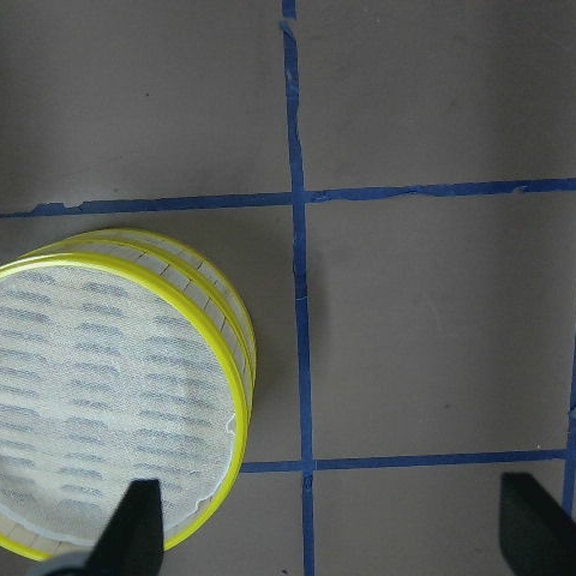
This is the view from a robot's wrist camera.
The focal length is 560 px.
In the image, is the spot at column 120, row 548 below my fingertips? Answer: Yes.
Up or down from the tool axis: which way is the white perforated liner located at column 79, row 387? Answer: The gripper should go down.
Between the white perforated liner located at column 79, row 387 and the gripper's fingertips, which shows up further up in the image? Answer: In the image, the white perforated liner located at column 79, row 387 appears further up.
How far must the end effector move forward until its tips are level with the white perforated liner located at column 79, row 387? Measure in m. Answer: The white perforated liner located at column 79, row 387: 0.23 m.
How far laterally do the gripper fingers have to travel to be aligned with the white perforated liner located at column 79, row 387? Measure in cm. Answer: About 16 cm left.
